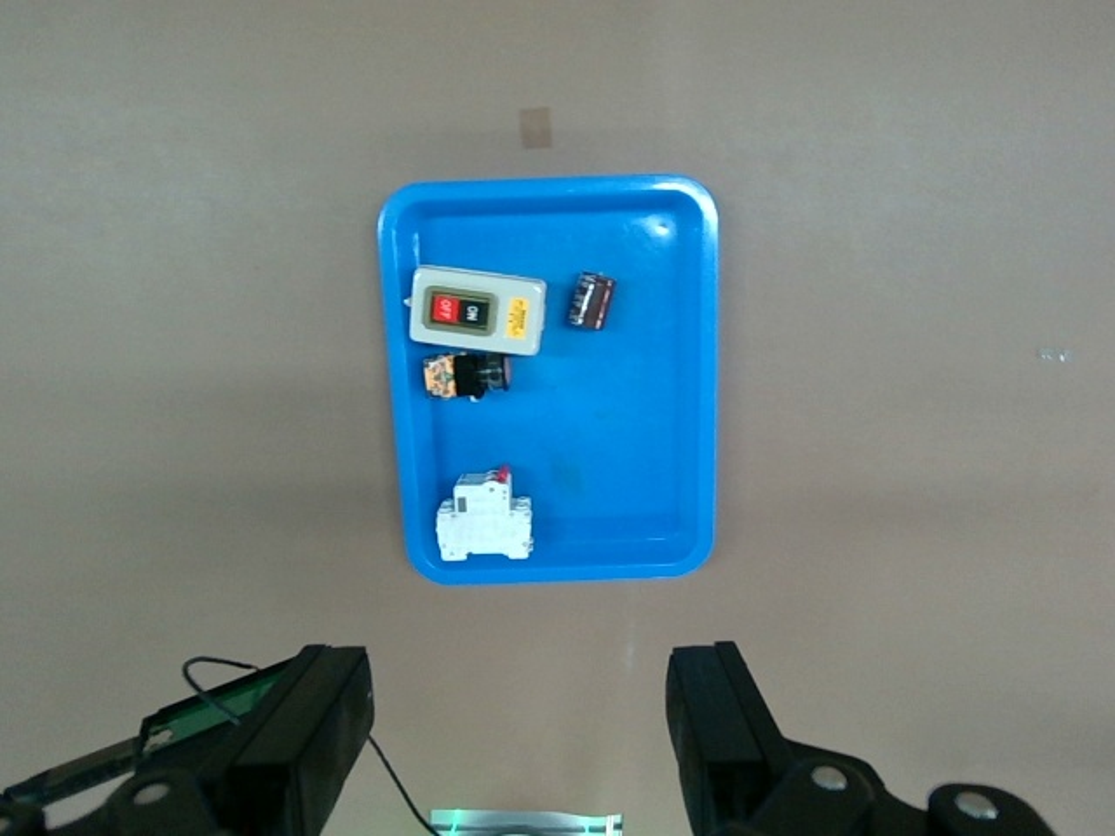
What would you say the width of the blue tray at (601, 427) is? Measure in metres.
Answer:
I'd say 0.261 m.
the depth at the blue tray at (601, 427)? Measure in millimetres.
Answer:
Its depth is about 585 mm.
